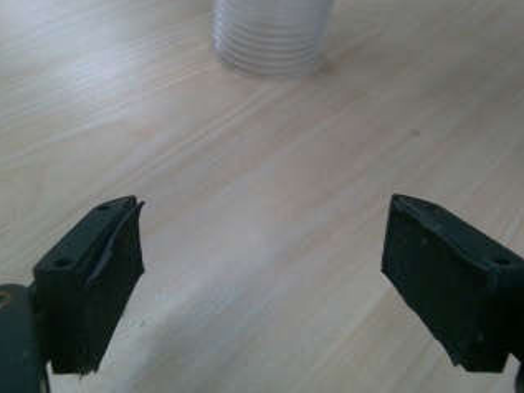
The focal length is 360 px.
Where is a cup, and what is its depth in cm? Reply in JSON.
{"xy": [268, 27], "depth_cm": 19.2}
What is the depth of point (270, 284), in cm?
14.3
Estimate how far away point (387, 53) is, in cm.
24.6
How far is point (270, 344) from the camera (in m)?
0.130
